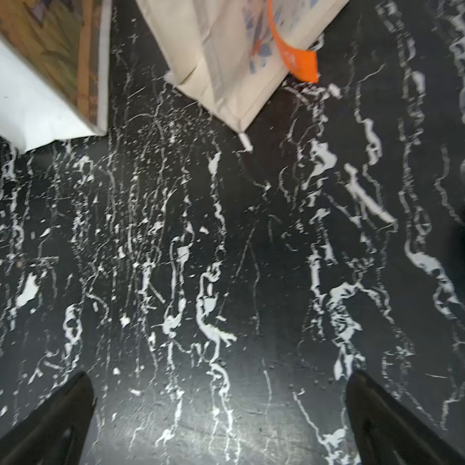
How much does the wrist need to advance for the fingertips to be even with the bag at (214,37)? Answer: Something like 22.9 centimetres.
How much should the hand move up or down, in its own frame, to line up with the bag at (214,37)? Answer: Shift 13.3 centimetres up.
